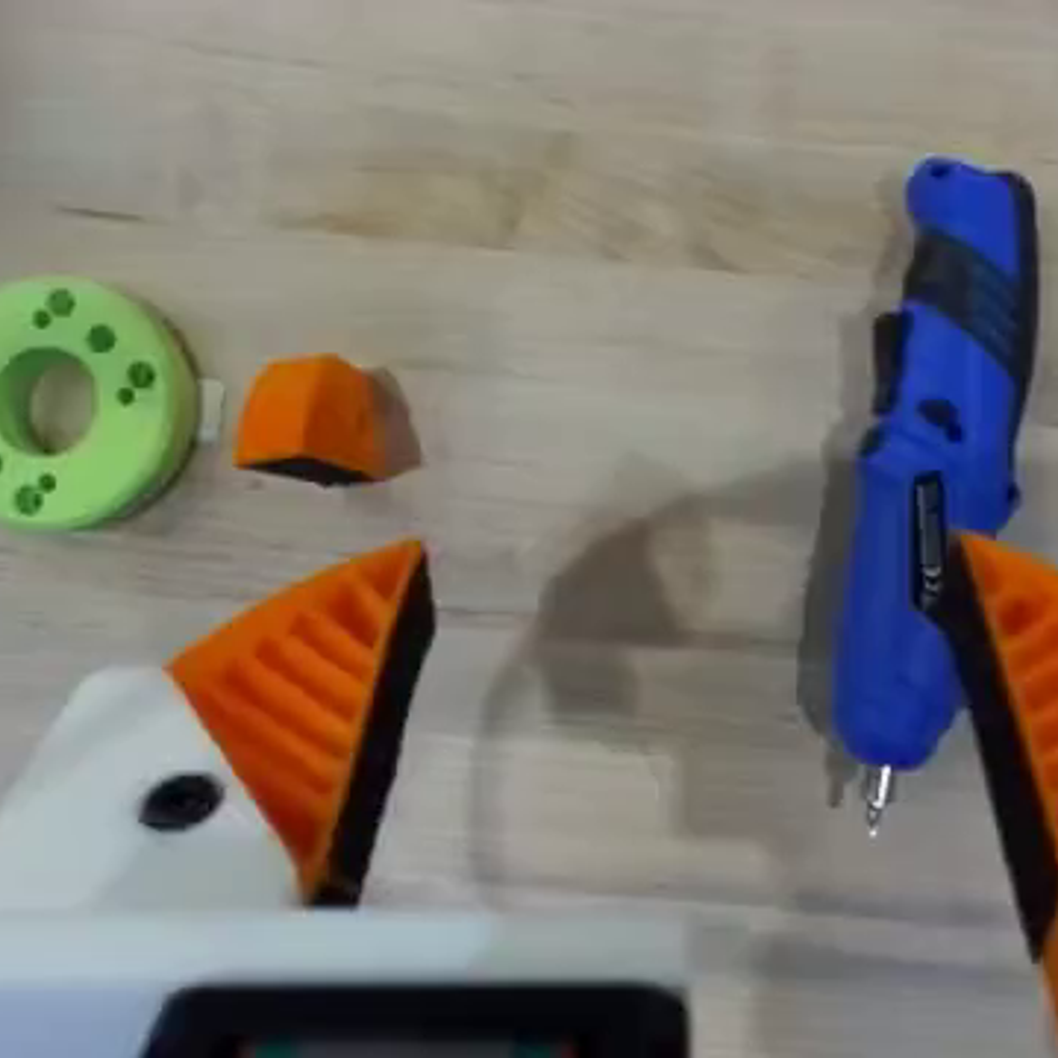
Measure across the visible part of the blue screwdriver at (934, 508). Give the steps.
Physical size ≈ 20.2 cm
Edge pixels: (904, 771), (974, 167)
Apparent size = √((974 - 904)² + (771 - 167)²) = 608 px
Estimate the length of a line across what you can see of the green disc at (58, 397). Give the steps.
Physical size ≈ 8.7 cm
Edge pixels: (58, 277), (58, 527)
Apparent size = 527 - 277 = 250 px
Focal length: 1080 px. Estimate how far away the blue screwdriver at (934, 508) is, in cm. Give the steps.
Depth = focal length × physical size / apparent size = 1080 × 20.2 / 608 = 35.9 cm
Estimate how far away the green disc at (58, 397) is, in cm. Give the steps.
Depth = focal length × physical size / apparent size = 1080 × 8.7 / 250 = 37.6 cm
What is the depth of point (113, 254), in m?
0.40
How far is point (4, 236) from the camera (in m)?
0.40
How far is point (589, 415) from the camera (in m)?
0.39
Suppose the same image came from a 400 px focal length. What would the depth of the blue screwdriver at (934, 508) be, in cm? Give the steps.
Depth = focal length × physical size / apparent size = 400 × 20.2 / 608 = 13.3 cm
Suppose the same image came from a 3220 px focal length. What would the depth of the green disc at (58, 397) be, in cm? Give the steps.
Depth = focal length × physical size / apparent size = 3220 × 8.7 / 250 = 112.1 cm
